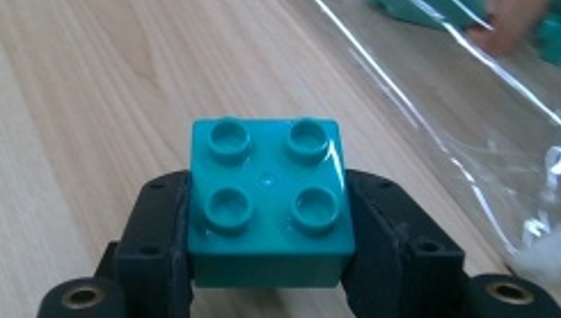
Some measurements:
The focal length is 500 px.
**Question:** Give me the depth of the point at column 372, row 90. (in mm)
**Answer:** 171 millimetres.

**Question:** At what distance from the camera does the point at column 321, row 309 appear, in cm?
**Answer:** 12.7 centimetres.

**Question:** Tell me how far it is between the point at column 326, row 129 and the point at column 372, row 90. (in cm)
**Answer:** 7.8 centimetres.

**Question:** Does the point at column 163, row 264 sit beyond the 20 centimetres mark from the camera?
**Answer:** No.

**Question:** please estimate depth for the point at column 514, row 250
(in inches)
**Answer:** 5.7 inches.

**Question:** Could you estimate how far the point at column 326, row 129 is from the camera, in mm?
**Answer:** 97 millimetres.

